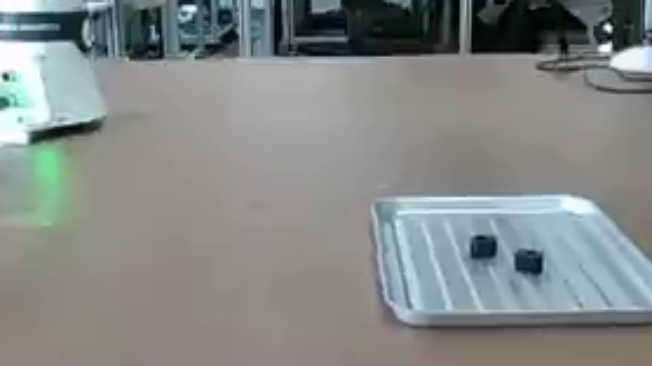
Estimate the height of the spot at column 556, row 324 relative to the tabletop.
0 millimeters.

